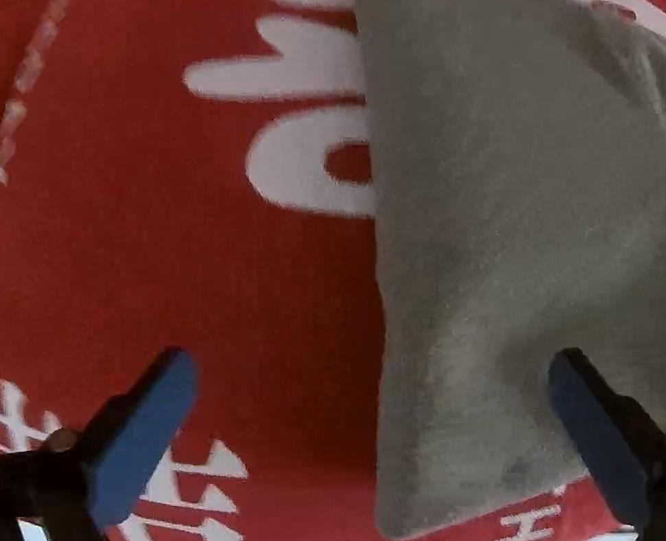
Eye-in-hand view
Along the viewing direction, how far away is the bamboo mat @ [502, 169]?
I'd need a view that shows the bamboo mat, and this one doesn't.
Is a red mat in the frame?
yes
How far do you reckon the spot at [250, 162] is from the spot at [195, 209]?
3.9 cm
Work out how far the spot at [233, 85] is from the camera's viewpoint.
22.0 cm
